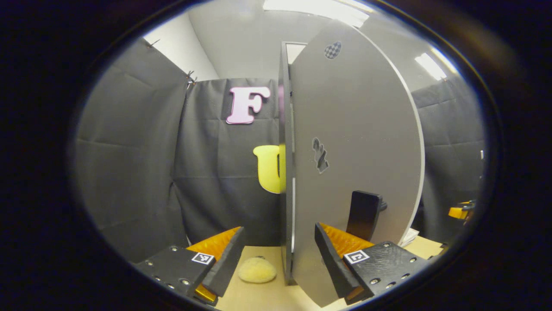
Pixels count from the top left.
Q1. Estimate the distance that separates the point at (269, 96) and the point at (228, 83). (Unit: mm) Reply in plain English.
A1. The direct distance between the point at (269, 96) and the point at (228, 83) works out to 354 mm.

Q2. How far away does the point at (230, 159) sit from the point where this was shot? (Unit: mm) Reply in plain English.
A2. The estimated depth of the point at (230, 159) from the camera is 813 mm.

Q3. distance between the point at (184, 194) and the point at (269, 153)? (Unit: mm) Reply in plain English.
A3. The actual distance between the point at (184, 194) and the point at (269, 153) is close to 622 mm.

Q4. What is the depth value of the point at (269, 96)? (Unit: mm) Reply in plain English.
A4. From the look of it, the point at (269, 96) is 921 mm from the camera.

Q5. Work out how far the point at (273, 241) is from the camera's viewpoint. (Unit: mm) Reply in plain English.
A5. The photo places the point at (273, 241) at a depth of 797 mm.

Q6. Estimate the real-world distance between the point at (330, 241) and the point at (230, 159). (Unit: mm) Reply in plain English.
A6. The vector from the point at (330, 241) to the point at (230, 159) has a length of 796 mm.

